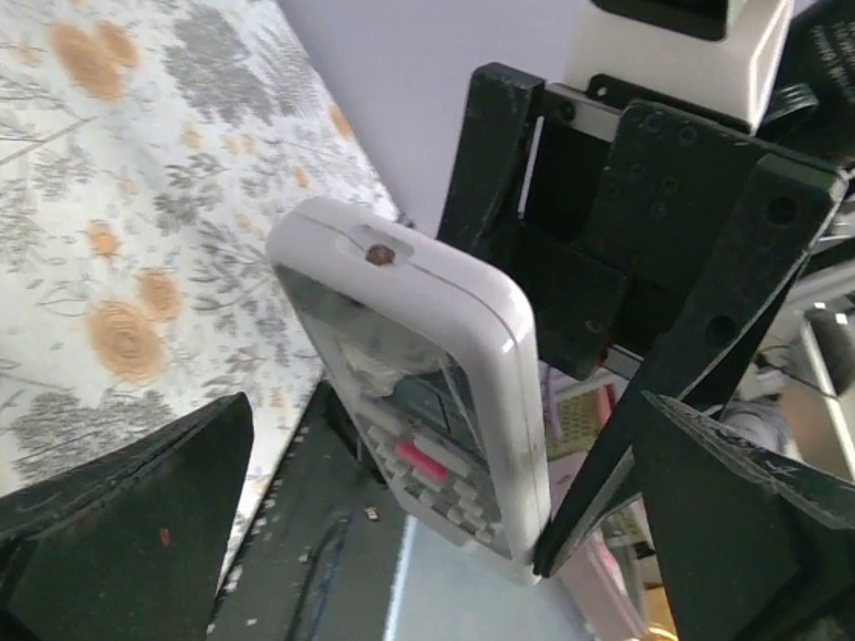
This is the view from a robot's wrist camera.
Along the gripper's pointing direction, the floral cloth located at (75, 123) lies ahead of the fingertips by 218 millimetres.
Compared with the jaws, the floral cloth located at (75, 123) is off to the left.
